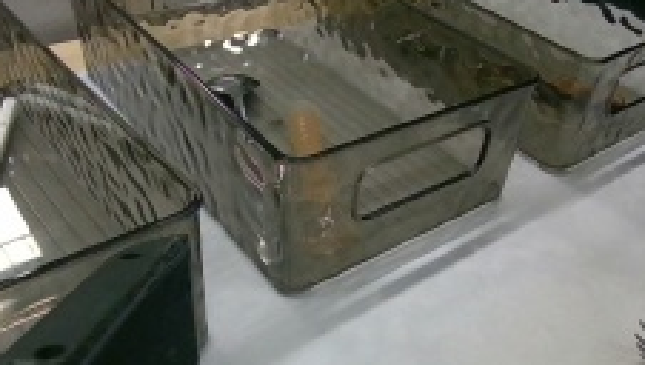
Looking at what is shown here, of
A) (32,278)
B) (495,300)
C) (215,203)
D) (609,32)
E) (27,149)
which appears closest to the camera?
(32,278)

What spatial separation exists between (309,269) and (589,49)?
336 millimetres

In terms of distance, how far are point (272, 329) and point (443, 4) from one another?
0.242m

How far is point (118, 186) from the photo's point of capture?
0.934 feet

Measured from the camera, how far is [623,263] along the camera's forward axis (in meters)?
0.309

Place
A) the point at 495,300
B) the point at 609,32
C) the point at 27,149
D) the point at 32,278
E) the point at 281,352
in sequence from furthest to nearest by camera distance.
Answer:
the point at 609,32 > the point at 27,149 > the point at 495,300 > the point at 281,352 > the point at 32,278

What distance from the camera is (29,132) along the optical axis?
0.368m

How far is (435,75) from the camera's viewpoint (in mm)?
372

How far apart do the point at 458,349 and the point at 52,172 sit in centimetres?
23.1

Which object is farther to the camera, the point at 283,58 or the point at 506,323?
the point at 283,58

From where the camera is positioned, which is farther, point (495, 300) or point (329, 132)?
point (329, 132)

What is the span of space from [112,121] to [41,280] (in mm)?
90

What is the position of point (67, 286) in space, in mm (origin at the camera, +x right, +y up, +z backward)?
(-77, -32, -192)

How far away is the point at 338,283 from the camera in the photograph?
0.952 feet

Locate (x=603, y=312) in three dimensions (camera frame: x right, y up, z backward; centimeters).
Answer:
(13.4, -6.2, -28.2)

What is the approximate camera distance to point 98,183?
0.309m

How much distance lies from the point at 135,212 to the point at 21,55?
126 millimetres

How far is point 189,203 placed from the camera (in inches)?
8.66

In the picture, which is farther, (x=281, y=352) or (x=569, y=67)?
(x=569, y=67)

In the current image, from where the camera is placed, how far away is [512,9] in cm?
54.2

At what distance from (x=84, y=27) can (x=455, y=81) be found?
23.1 cm

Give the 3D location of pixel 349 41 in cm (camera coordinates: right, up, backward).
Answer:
(2.0, 9.7, -43.5)

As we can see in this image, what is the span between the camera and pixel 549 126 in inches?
14.28
